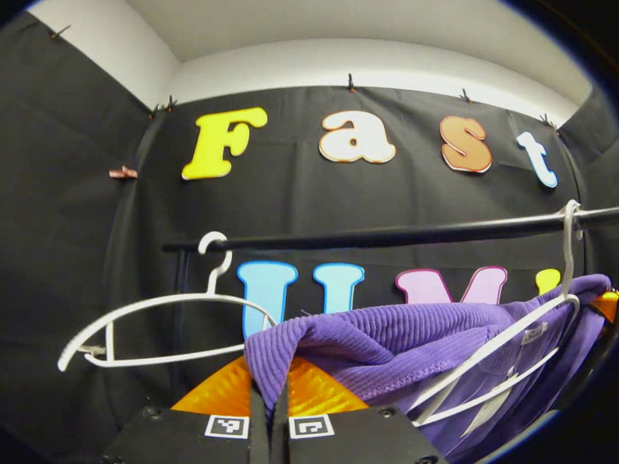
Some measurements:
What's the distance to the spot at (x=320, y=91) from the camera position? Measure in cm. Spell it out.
Eighty-five centimetres
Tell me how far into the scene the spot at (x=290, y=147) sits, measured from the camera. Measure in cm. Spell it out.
Seventy-seven centimetres
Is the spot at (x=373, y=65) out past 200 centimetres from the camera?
No
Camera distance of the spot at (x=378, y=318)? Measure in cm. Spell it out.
Fourteen centimetres
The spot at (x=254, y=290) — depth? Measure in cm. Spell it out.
Sixty-two centimetres
